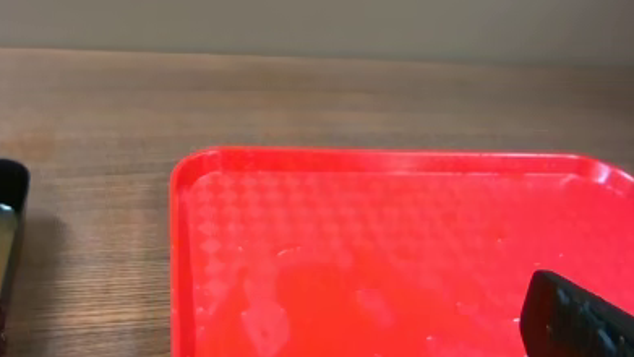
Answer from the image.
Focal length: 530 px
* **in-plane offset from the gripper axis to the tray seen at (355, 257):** right 6.3 cm, then down 16.7 cm
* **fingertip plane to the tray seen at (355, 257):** 20.3 cm
